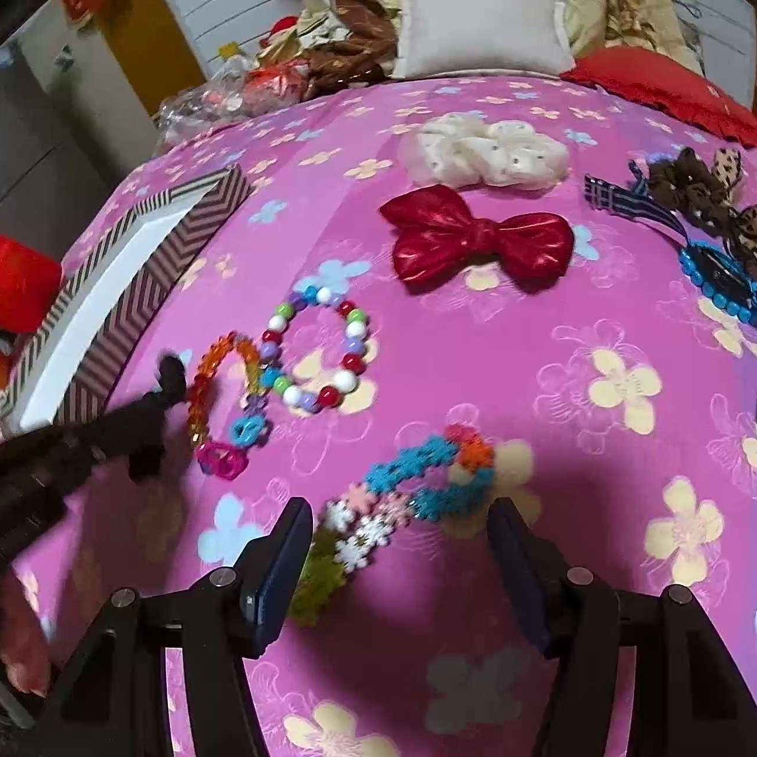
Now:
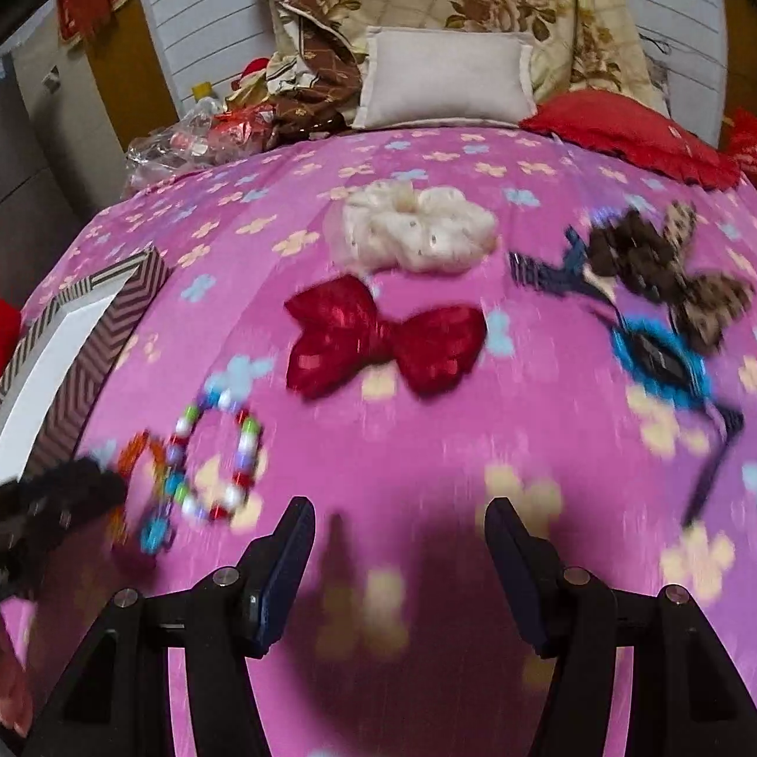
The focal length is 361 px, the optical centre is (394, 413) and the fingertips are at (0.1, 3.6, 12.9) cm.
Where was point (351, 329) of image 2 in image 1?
[452, 229]
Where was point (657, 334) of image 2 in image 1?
[719, 254]
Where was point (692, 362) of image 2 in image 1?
[750, 282]
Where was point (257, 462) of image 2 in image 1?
[368, 348]
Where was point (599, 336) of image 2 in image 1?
[668, 254]
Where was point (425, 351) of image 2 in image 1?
[526, 248]
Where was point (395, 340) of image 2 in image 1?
[499, 236]
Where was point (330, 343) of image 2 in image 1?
[433, 241]
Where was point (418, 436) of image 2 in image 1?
[527, 321]
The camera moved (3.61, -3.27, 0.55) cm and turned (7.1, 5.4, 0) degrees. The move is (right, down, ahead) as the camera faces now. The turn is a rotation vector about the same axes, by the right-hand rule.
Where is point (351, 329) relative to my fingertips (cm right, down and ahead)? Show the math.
Match in image 1: (452, 229)
Lens distortion: too large to triangulate
Estimated depth ~ 17.7 cm
Right of the camera ~ -2.2 cm
Down from the camera ~ -4.3 cm
From the fingertips = (right, down, depth) - fingertips = (-2.2, -4.3, 17.7) - (0.1, 3.6, 12.9) = (-2.3, -7.9, 4.8) cm
Between the fingers? no
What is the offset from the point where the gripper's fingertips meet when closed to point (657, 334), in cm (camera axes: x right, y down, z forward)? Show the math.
Match in image 1: (719, 254)
Lens distortion: too large to triangulate
Estimated depth ~ 15.2 cm
Right of the camera ~ 14.1 cm
Down from the camera ~ -4.3 cm
From the fingertips = (right, down, depth) - fingertips = (14.1, -4.3, 15.2) - (0.1, 3.6, 12.9) = (14.0, -7.9, 2.3) cm
Between the fingers? no
